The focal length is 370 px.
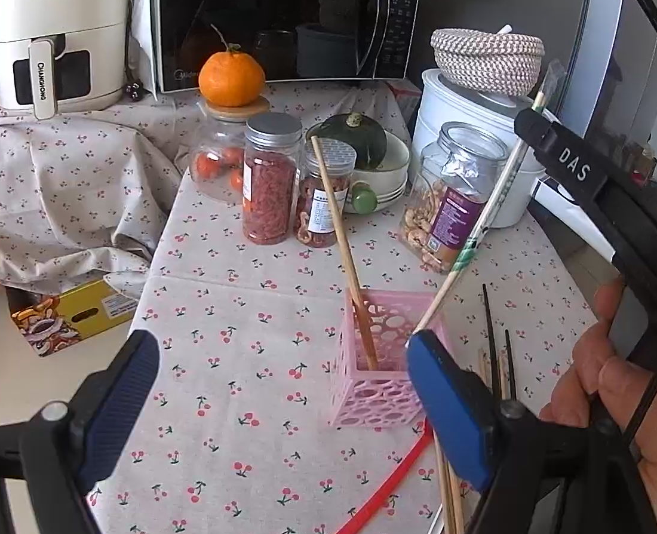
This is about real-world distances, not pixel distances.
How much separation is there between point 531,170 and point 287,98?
41.1 centimetres

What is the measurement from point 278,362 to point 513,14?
72.4cm

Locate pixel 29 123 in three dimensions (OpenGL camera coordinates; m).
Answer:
(-0.438, 0.208, -0.379)

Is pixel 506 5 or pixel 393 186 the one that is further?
pixel 506 5

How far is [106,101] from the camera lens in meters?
0.454

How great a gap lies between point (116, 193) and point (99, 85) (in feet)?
0.586

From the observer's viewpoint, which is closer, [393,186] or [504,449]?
[504,449]

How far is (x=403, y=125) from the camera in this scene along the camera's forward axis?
0.710 metres

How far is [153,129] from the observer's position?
486 millimetres

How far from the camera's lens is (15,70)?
327 mm

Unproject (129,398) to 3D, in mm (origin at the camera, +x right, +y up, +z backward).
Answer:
(-52, -37, -85)

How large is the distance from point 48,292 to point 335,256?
19.76 inches

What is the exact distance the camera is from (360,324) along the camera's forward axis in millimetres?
268

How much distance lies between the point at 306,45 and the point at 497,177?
354 mm

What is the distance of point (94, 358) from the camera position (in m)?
0.583

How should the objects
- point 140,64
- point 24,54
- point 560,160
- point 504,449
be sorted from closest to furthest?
point 504,449 → point 560,160 → point 24,54 → point 140,64

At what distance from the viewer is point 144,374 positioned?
9.6 cm

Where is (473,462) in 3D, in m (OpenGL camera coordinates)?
(0.035, -0.046, -0.073)

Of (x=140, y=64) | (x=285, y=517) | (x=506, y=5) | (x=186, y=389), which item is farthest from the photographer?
(x=506, y=5)

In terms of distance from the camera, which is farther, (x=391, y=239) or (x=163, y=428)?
(x=391, y=239)

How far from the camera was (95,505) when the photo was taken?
19.4 centimetres

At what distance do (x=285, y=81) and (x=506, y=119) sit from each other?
34.3 cm

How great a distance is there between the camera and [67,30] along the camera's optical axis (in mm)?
331
